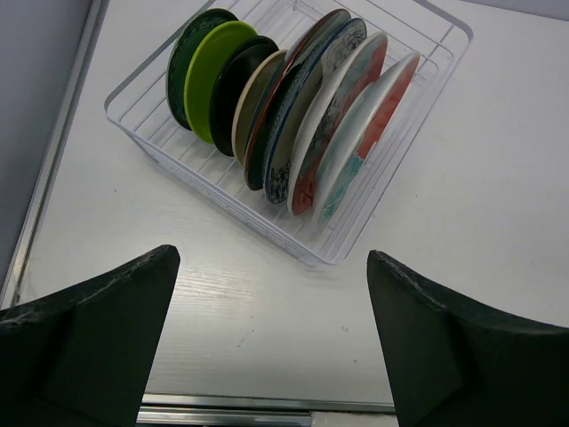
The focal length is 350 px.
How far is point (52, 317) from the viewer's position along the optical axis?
0.074 m

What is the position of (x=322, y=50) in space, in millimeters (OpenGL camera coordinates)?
(32, 140, -291)

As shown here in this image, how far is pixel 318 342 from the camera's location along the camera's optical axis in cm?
43.5

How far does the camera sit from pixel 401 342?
4.13 inches

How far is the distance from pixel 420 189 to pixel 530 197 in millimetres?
185

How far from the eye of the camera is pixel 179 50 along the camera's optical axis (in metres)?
0.369

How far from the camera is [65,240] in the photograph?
0.426 meters

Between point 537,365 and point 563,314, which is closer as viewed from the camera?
point 537,365

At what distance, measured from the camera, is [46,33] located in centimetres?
47.4

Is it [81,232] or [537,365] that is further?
[81,232]

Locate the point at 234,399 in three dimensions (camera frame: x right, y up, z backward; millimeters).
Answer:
(-58, -212, -403)

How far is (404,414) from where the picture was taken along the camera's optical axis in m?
0.103

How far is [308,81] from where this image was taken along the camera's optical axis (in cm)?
29.3

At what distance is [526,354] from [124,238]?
0.453m

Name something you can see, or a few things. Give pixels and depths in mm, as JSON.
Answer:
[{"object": "dark green plate", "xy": [185, 62], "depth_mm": 373}, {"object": "red-and-teal floral plate", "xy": [372, 125], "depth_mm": 295}, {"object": "bright green plate", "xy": [202, 78], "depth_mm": 375}]

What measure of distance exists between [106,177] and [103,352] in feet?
1.374

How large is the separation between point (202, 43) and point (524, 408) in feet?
1.304

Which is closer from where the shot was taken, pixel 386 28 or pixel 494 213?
pixel 494 213
